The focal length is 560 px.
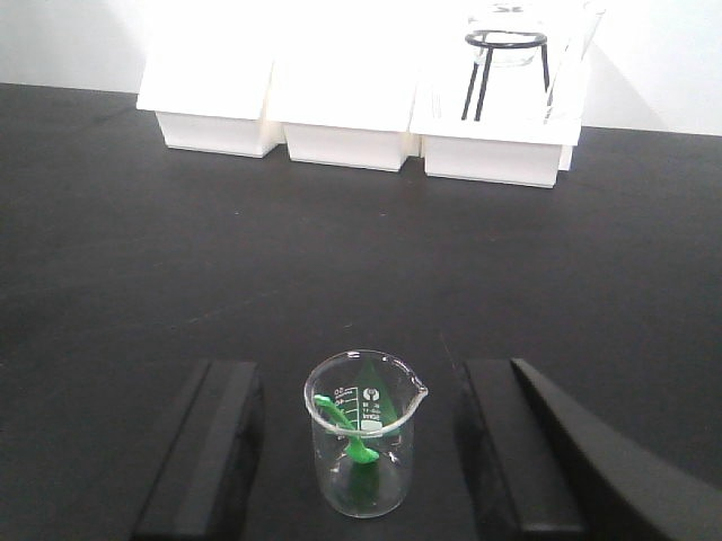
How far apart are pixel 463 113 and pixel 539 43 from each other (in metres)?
0.096

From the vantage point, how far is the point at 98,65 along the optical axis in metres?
0.907

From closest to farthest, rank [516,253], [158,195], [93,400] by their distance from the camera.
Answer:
[93,400] → [516,253] → [158,195]

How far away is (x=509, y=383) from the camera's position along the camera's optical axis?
108 millimetres

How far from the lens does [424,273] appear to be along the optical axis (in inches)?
17.01

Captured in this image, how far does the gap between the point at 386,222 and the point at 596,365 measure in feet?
0.736

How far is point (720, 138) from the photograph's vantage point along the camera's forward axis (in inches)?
26.43

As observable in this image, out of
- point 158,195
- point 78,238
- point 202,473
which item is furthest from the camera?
point 158,195

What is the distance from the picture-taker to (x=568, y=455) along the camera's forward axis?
8.6 centimetres

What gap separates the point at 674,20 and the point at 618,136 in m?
0.136

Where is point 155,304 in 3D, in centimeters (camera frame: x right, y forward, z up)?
(-14.7, 40.5, -3.8)

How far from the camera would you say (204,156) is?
657 mm

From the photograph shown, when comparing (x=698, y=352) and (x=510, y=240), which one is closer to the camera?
(x=698, y=352)

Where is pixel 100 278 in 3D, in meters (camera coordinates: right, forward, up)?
(-0.200, 0.436, -0.020)

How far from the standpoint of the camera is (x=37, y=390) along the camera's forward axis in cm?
33.4

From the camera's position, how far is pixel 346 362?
0.867 feet

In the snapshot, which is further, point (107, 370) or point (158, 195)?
point (158, 195)

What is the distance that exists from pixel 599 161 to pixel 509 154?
13.4 centimetres

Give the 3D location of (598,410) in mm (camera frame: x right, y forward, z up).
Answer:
(131, 310, -87)

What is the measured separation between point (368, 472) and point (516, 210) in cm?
33.5

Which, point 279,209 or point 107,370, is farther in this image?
point 279,209

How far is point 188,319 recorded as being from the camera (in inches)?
15.32

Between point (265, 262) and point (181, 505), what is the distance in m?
0.378
